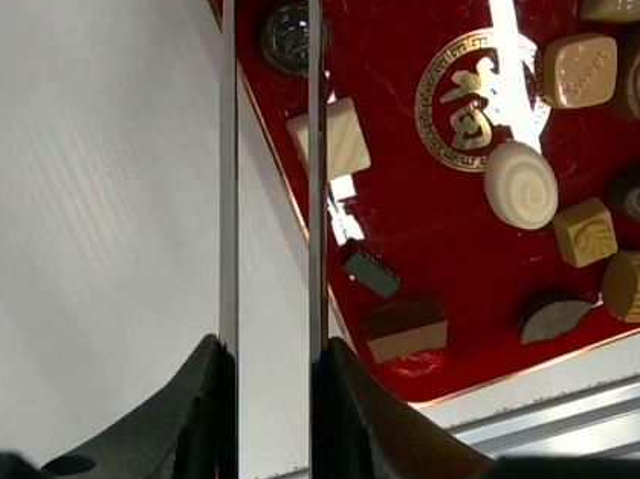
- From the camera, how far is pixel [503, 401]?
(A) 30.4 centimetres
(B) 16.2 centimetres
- (A)
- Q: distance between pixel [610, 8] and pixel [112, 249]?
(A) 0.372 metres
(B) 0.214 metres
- (B)
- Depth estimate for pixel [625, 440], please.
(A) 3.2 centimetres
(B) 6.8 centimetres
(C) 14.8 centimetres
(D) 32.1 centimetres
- (D)
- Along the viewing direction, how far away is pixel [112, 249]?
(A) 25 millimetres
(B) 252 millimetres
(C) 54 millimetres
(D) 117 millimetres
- (B)
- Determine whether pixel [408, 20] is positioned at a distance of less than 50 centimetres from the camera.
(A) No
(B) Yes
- (B)
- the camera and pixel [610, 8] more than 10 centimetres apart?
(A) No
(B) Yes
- (B)
